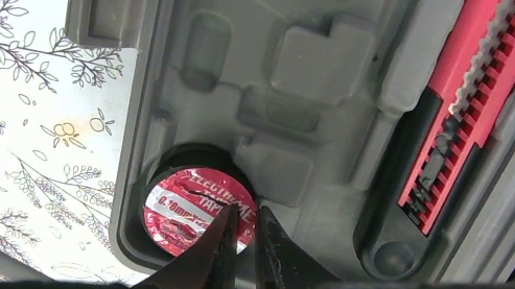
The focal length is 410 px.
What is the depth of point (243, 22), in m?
0.13
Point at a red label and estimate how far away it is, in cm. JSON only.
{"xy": [185, 201], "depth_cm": 14.2}
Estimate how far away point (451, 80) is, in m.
0.12
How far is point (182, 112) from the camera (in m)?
0.14
